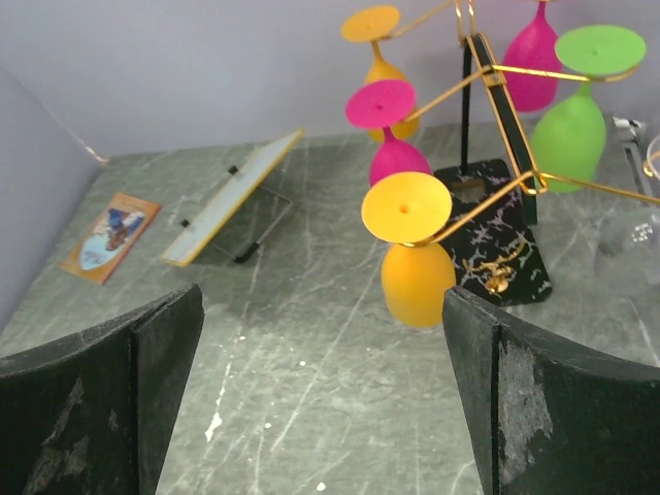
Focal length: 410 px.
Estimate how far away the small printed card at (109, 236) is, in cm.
83.3
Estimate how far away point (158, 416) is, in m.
0.112
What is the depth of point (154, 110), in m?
0.867
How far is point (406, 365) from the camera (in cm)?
54.9
